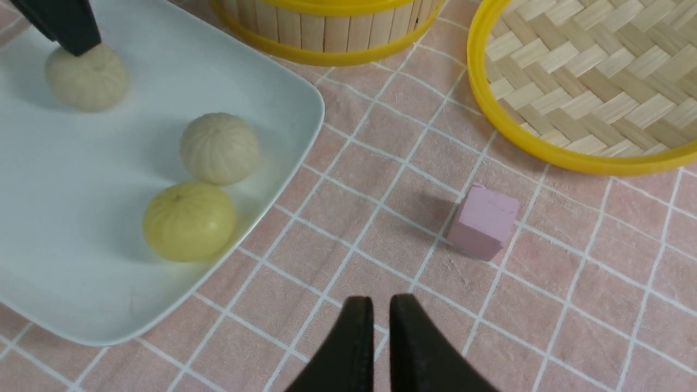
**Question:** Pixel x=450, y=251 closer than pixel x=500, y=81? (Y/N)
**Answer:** Y

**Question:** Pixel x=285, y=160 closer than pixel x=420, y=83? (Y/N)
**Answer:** Y

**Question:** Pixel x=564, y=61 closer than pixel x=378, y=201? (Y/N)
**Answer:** N

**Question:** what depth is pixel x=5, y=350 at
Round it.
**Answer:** 29 cm

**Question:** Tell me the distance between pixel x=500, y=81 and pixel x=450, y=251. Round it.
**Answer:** 16 cm

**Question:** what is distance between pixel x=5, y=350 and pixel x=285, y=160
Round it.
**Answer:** 21 cm

